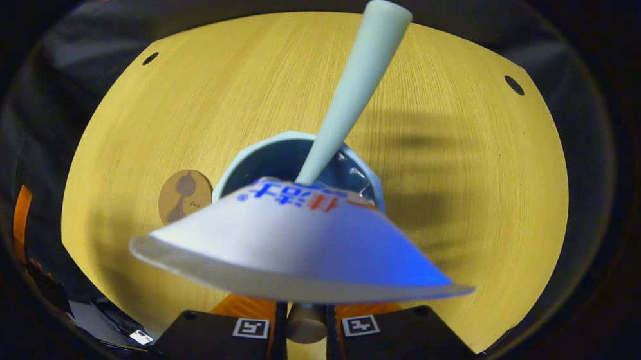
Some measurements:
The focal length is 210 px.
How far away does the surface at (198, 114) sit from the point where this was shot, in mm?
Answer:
~222 mm.
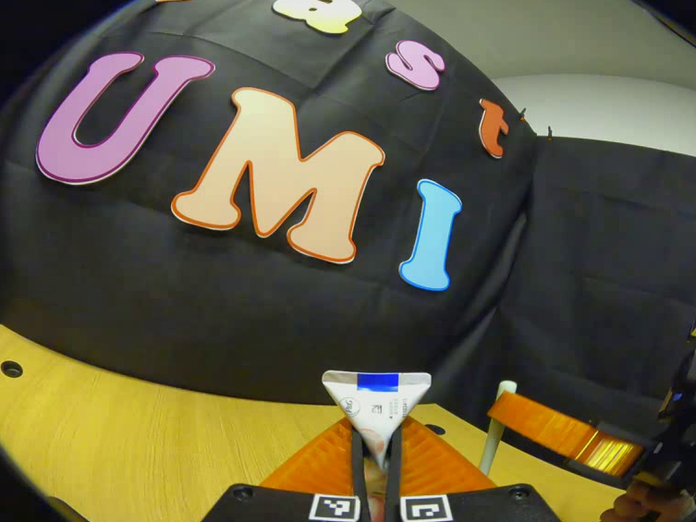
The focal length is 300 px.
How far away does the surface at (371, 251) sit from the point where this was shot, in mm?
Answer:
~613 mm.
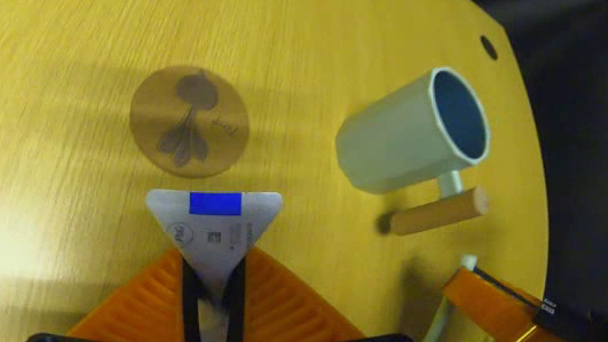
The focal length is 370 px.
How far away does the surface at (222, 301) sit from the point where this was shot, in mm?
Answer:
~126 mm.
